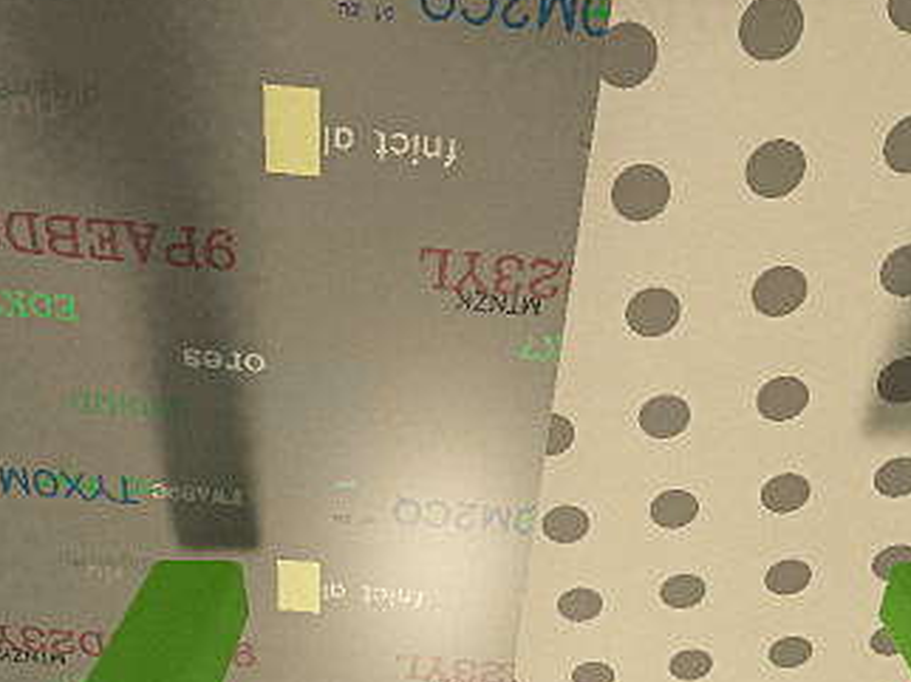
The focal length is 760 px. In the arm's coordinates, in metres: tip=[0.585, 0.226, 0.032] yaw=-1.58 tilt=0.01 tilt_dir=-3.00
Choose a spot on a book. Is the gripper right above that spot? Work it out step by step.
Book: pixel (97, 196)
Spot straight below the gripper: (553, 501)
Offset right in the image ≈ -0.061 m
Offset up in the image ≈ 0.057 m
Image right, in the arm's axes = (cos(yaw), sin(yaw)) = (cos(-1.58), sin(-1.58)) = (-0.009, -1.000)
Image up, in the arm's axes = (-sin(yaw), cos(yaw)) = (1.000, -0.009)
Move = offset right * image right + offset up * image up = -0.061 * (-0.009, -1.000) + 0.057 * (1.000, -0.009) = (0.058, 0.060) m
New position = tip + move = (0.585, 0.226) + (0.058, 0.060) = (0.643, 0.286) m
Distance to move = sqrt(0.058^2 + 0.060^2) = 0.083 m
Lined up (within 0.02 m)? 0.083 >= 0.02, so no
